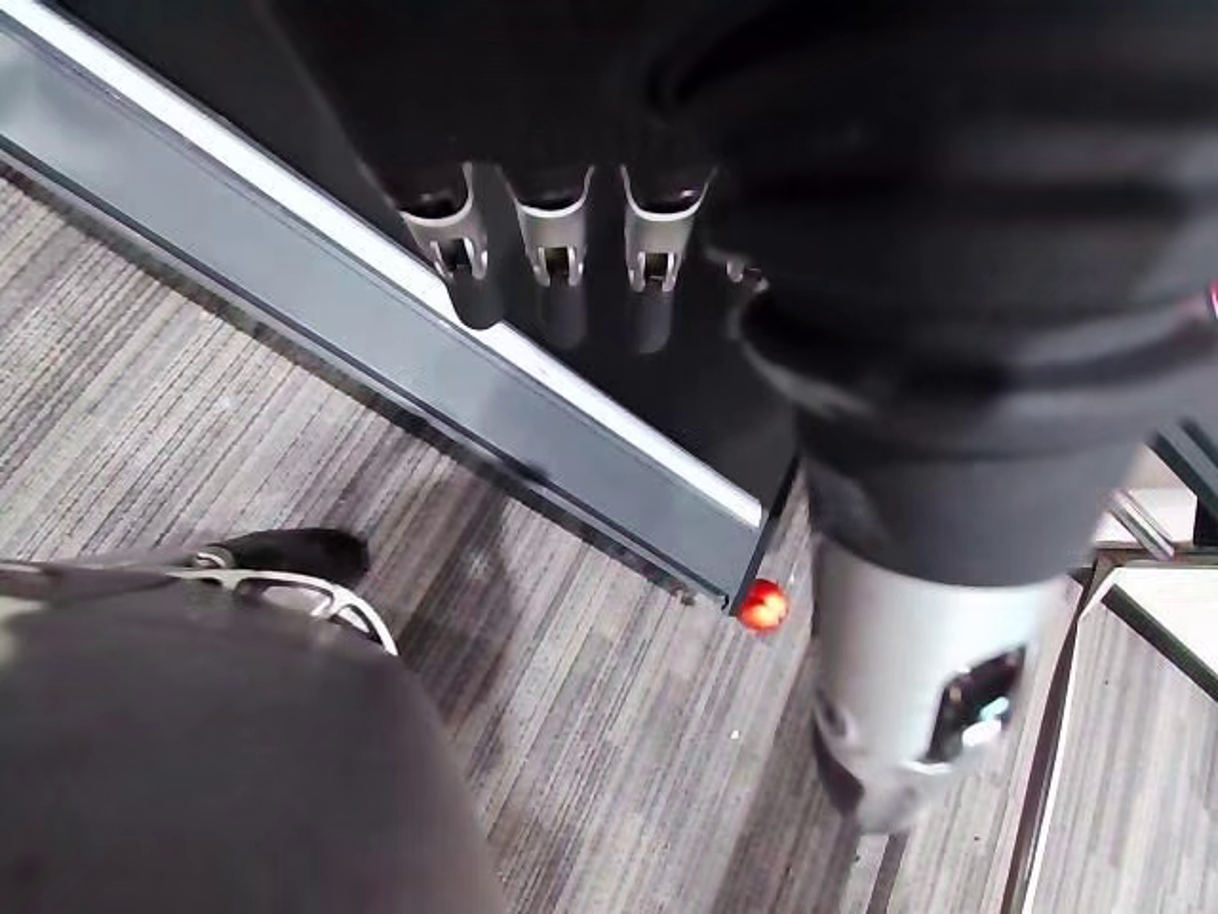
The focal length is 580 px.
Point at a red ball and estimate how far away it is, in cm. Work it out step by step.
Position in the image: (762, 606)
Opposite edges: (753, 630), (777, 582)
Apparent span = sqrt((777 - 753)**2 + (630 - 582)**2) = 54 px
Physical span ~ 5.6 cm
Depth = focal length * physical span / apparent span = 580 * 5.6 / 54 = 60.1 cm
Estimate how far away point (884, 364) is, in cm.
6.2
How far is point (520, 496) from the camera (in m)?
0.590
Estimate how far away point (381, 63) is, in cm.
7.1
